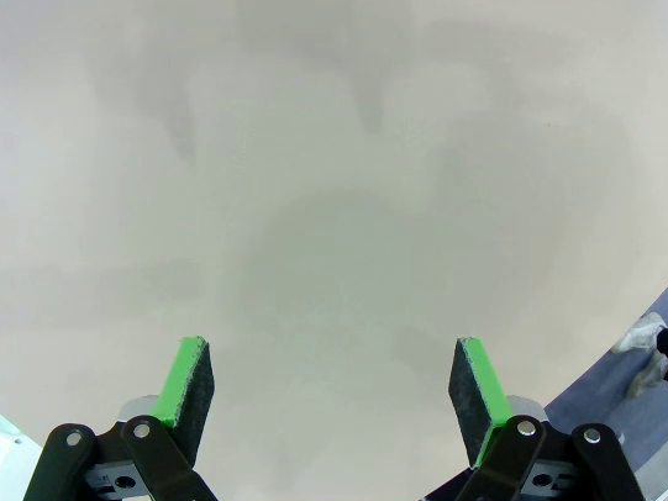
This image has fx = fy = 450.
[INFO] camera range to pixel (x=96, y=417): 251 mm
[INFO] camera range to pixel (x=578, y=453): 79 mm
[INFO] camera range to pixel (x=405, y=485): 315 mm
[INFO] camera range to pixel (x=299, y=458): 287 mm
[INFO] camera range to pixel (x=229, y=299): 235 mm
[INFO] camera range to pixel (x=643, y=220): 263 mm
